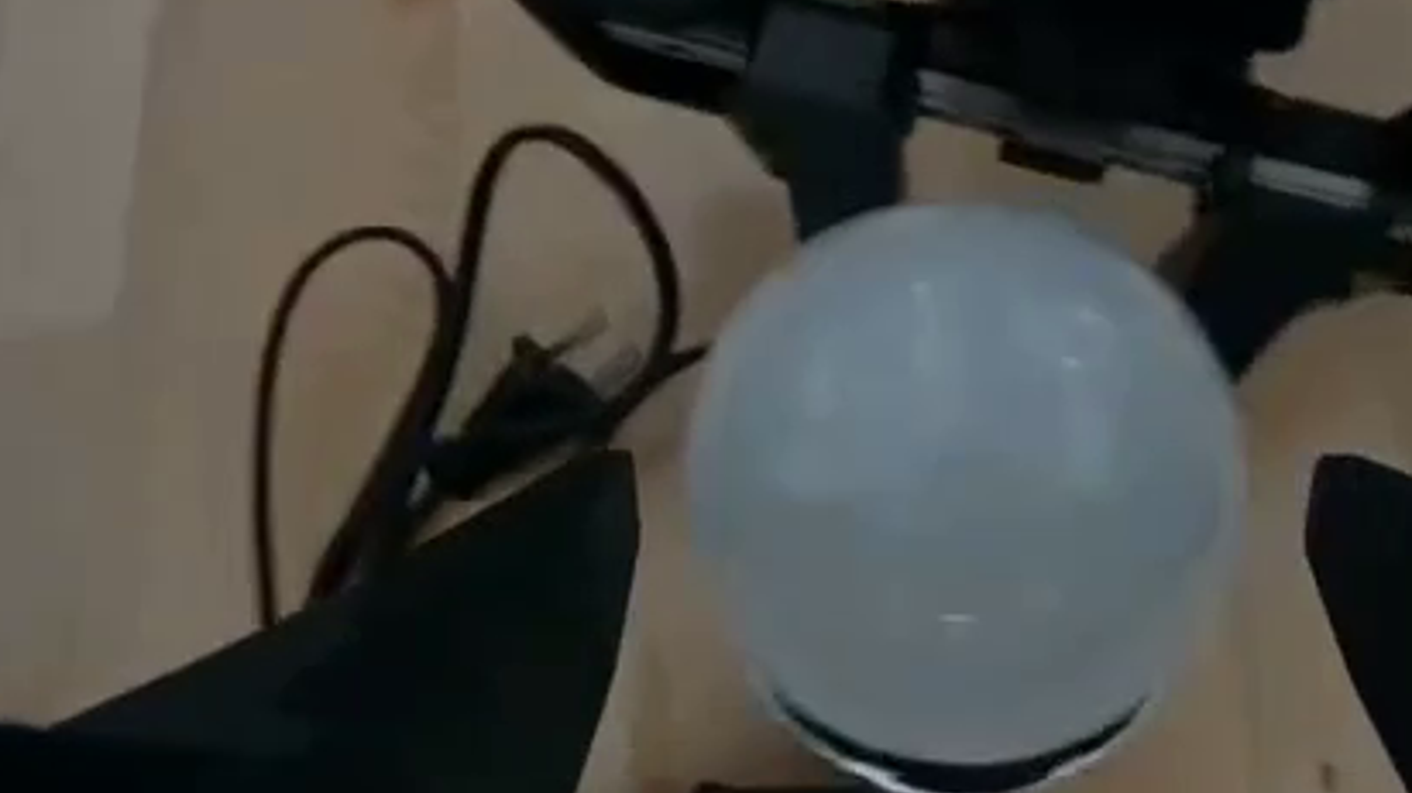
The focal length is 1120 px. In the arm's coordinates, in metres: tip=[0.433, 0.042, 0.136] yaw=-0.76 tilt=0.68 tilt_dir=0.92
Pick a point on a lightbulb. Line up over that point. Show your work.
Lightbulb: at (960, 502)
Spot straight below the gripper: (974, 491)
Offset right in the image ~ -0.001 m
Offset up in the image ~ -0.002 m
Image right, in the arm's axes = (cos(yaw), sin(yaw)) = (cos(-0.76), sin(-0.76)) = (0.725, -0.689)
Image up, in the arm's axes = (-sin(yaw), cos(yaw)) = (0.689, 0.725)
Move = offset right * image right + offset up * image up = -0.001 * (0.725, -0.689) + (-0.002) * (0.689, 0.725) = (-0.002, -0.001) m
Goal = tip + move = (0.433, 0.042) + (-0.002, -0.001) = (0.431, 0.041) m
Length of the move = sqrt((-0.002)**2 + (-0.001)**2) = 0.002 m
Lined up already (within 0.02 m)? 0.002 < 0.02, so yes
